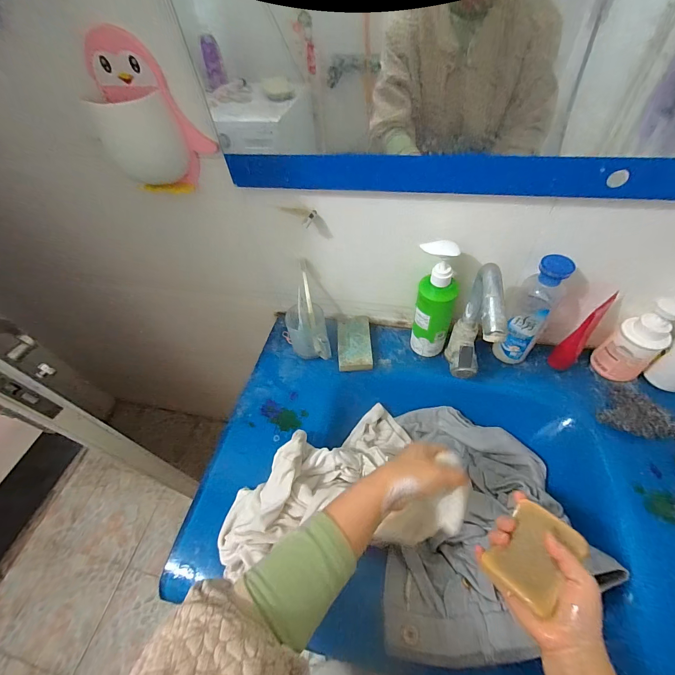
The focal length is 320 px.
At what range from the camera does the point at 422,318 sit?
0.559 meters

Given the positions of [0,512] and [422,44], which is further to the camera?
[0,512]

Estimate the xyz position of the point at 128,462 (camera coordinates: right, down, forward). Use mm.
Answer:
(-412, 247, 638)

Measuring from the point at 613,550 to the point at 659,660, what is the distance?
0.350ft

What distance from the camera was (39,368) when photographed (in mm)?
491

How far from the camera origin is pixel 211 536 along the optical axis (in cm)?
47.4

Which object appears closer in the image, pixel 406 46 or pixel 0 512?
pixel 406 46

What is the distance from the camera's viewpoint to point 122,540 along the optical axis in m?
1.183

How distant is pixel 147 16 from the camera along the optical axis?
0.375 meters

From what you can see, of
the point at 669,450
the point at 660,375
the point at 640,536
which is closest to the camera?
the point at 640,536

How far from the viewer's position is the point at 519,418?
587mm

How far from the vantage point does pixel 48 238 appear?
1.097 m

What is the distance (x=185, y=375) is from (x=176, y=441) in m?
0.292

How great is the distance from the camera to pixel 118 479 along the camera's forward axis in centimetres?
130.0

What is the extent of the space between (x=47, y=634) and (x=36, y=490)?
0.523m

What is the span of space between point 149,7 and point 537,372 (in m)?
0.764

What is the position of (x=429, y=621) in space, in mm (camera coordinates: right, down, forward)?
(110, 340, 388)

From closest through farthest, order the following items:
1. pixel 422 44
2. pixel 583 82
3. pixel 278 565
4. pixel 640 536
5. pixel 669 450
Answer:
pixel 278 565 → pixel 640 536 → pixel 669 450 → pixel 422 44 → pixel 583 82

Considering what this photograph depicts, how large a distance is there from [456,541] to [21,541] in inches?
60.91

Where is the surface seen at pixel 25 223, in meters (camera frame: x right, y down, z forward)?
(-0.977, -0.356, 1.011)

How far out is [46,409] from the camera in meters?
0.486

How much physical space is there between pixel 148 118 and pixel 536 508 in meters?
0.712

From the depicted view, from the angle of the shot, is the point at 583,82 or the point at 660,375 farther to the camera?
the point at 583,82
